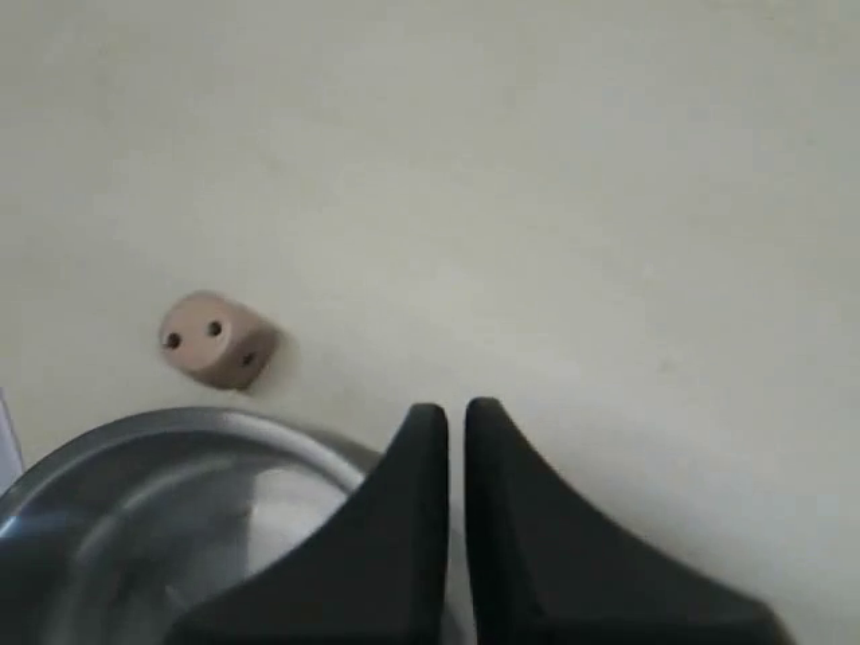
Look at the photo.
Operator: Width across the die seen at (217, 341), please. No need to be exact. Use a full sentence.
Robot: The breadth of the die seen at (217, 341) is about 39 mm.
Operator: The die seen at (217, 341) is how far from the camera? No need to be exact. Use a full sentence.
Robot: The depth of the die seen at (217, 341) is 230 mm.
